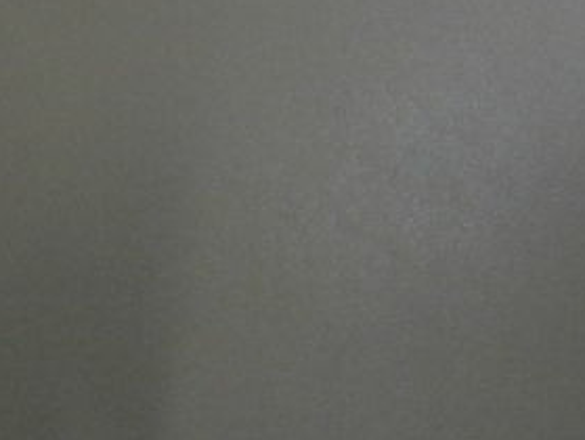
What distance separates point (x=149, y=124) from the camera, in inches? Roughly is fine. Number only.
9
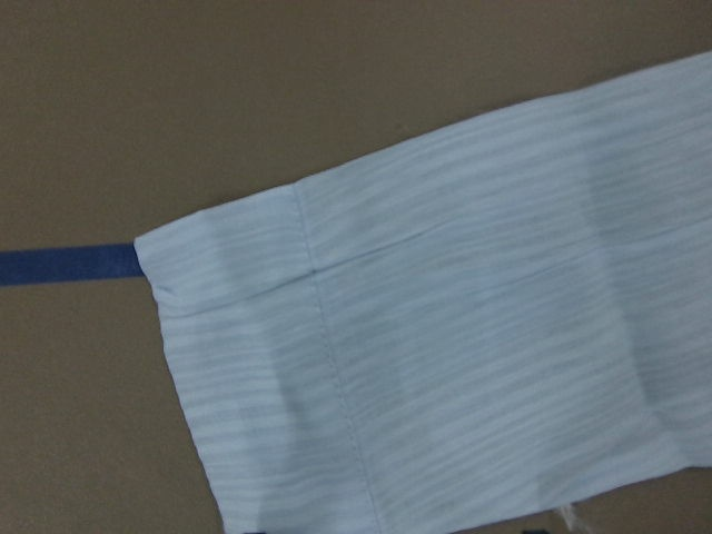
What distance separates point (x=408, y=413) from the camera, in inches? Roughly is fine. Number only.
6
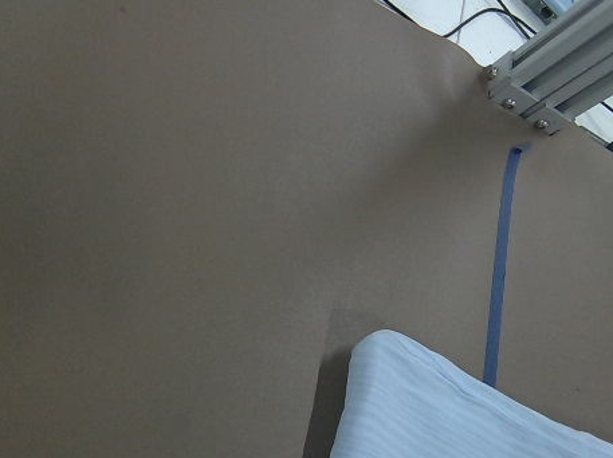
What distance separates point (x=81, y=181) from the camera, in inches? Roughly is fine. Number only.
12
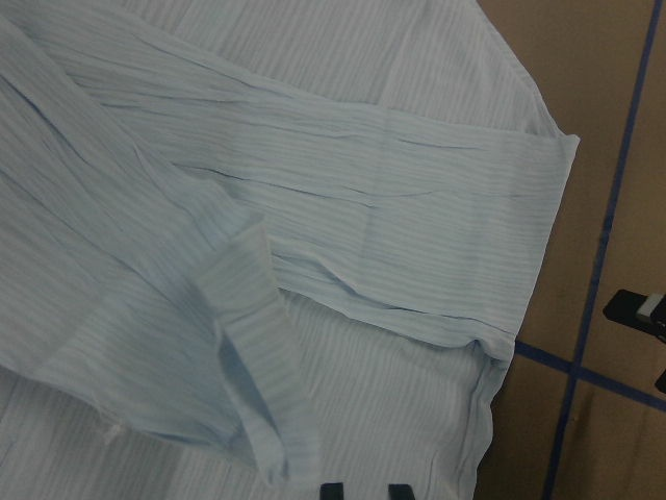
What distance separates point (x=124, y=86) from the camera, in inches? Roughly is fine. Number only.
10
